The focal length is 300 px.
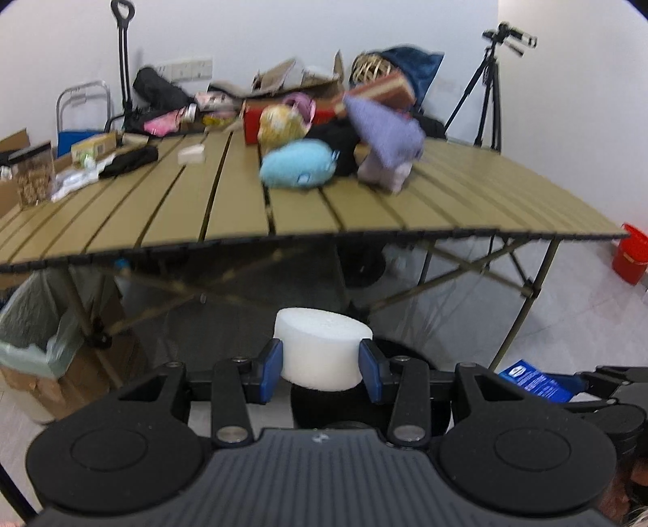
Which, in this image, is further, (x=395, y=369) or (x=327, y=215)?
(x=327, y=215)

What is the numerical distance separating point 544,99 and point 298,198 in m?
2.138

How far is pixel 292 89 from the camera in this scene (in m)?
0.751

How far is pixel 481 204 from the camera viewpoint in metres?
0.350

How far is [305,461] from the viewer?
52 millimetres

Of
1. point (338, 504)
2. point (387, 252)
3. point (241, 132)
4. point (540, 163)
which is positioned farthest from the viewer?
point (540, 163)

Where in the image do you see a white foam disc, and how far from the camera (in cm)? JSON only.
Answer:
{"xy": [321, 348], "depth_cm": 13.6}

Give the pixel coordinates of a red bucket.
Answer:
[629,254]

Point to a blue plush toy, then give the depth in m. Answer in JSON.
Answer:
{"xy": [297, 163], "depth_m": 0.313}

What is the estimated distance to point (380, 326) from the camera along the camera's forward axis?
0.858 metres

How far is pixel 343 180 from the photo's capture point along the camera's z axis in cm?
36.6

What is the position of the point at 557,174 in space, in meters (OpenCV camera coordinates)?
(1.595, -0.661, 1.515)

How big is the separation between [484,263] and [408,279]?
0.614 meters

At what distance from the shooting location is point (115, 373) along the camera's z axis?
404 millimetres

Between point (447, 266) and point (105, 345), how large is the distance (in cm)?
114.6

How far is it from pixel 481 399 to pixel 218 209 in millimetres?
273

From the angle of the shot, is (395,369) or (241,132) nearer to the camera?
(395,369)

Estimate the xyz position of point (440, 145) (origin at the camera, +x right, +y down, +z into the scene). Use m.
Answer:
(0.303, -0.323, 0.686)

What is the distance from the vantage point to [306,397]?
0.429 metres

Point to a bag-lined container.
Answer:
(37, 321)

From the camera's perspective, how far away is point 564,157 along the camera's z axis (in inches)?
55.32
